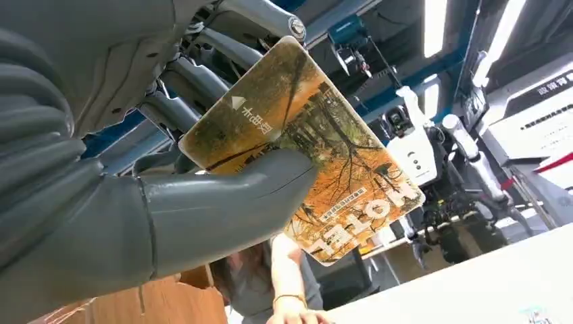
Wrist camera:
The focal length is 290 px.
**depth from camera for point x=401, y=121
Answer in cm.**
162.2 centimeters.

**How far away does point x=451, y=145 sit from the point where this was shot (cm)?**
151.6 centimeters.

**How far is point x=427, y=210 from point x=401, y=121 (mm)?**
506 millimeters.

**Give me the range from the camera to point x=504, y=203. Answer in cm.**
133.3 centimeters.

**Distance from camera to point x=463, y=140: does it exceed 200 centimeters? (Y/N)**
N.

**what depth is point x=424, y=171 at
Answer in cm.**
147.6 centimeters.

